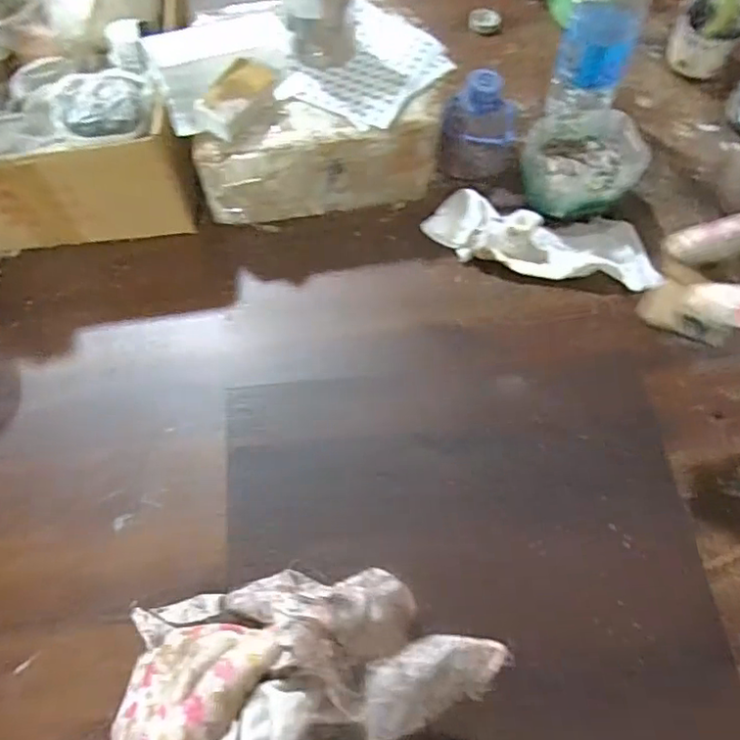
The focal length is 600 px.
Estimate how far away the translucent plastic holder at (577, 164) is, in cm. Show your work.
Edge pixels: (520, 160), (650, 160)
True size ≈ 12.8 cm
Size in the image = 650 - 520 = 130 px
Depth = focal length * true size / size in the image = 600 * 12.8 / 130 = 59.1 cm
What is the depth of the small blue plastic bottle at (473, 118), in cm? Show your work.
Edge pixels: (481, 68), (476, 181)
True size ≈ 11.3 cm
Size in the image = sqrt((481 - 476)^2 + (181 - 68)^2) = 113 px
Depth = focal length * true size / size in the image = 600 * 11.3 / 113 = 60.0 cm
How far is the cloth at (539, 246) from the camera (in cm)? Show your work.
Edge pixels: (420, 224), (660, 277)
True size ≈ 23.6 cm
Size in the image = sqrt((660 - 420)^2 + (277 - 224)^2) = 246 px
Depth = focal length * true size / size in the image = 600 * 23.6 / 246 = 57.6 cm
